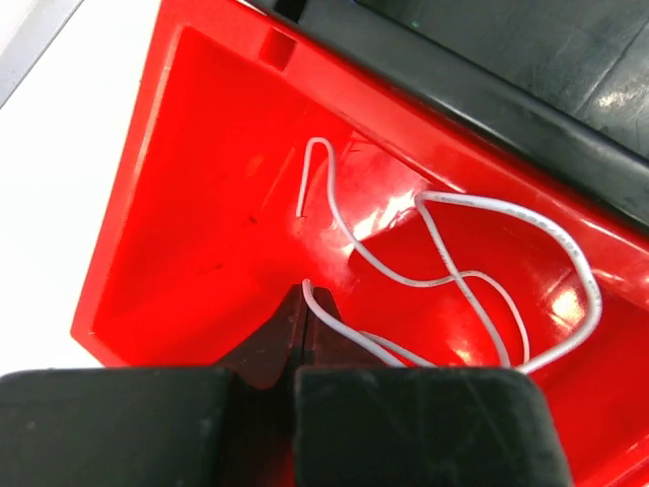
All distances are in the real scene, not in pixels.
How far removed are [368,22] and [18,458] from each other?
0.080m

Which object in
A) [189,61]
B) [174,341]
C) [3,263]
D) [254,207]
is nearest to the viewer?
[189,61]

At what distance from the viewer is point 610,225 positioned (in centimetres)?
6.7

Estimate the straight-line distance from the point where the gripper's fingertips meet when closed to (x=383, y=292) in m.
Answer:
0.034

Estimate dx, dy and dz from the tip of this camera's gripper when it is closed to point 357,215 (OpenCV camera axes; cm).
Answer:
(1.8, -3.0, 1.3)

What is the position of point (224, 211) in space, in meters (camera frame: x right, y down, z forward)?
(-0.040, -0.014, 0.152)

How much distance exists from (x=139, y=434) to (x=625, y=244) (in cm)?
8.0

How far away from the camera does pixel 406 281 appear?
0.160 meters

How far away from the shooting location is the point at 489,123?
69mm

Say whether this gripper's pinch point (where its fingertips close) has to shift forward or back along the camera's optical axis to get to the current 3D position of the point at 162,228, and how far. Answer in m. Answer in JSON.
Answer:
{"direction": "back", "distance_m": 0.021}

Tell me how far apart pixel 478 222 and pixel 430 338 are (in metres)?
0.051

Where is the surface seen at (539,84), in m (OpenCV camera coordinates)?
(0.069, -0.053, 0.128)

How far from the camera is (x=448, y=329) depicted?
159mm

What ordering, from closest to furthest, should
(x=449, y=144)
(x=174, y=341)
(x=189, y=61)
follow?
(x=449, y=144), (x=189, y=61), (x=174, y=341)

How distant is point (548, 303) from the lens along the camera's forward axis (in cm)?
14.2

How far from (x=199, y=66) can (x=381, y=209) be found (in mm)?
86

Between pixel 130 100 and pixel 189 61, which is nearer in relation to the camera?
pixel 189 61

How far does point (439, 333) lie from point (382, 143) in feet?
0.343

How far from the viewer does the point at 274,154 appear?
15.6 cm

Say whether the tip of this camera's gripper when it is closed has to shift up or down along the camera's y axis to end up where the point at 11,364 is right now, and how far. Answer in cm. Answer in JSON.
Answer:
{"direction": "down", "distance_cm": 7.8}

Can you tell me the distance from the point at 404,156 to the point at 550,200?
0.027 meters

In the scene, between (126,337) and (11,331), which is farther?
(11,331)

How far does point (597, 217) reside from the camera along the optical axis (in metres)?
0.068

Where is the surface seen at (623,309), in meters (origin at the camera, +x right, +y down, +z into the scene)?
(0.101, 0.021, 0.134)

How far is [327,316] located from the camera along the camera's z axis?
102 millimetres

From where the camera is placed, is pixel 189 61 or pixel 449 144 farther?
pixel 189 61

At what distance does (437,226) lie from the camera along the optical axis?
151 millimetres
